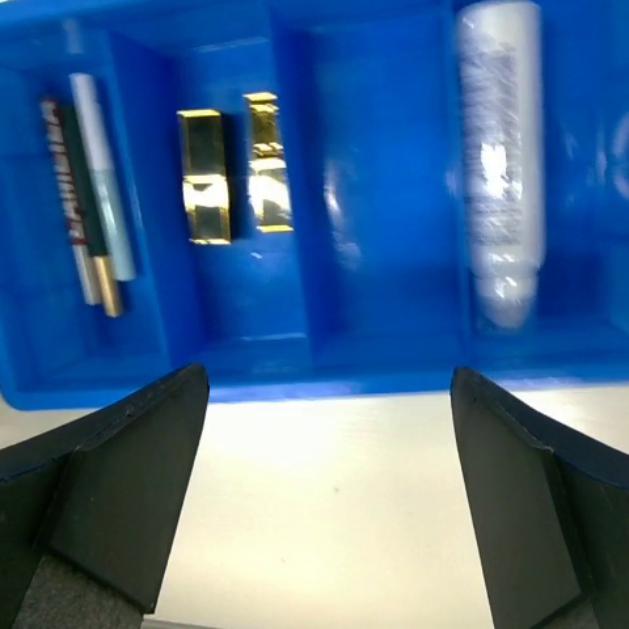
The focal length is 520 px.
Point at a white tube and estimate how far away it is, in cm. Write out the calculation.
Pixel: (501, 157)
Edge pixels: (465, 165), (541, 164)
Size in pixels = √((541 - 465)² + (165 - 164)²) = 76 px
Real size ≈ 3.7 cm
Depth = focal length × real size / size in pixels = 520 × 3.7 / 76 = 25.3 cm
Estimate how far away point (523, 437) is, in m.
0.092
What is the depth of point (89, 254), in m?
0.325
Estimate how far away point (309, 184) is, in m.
0.298
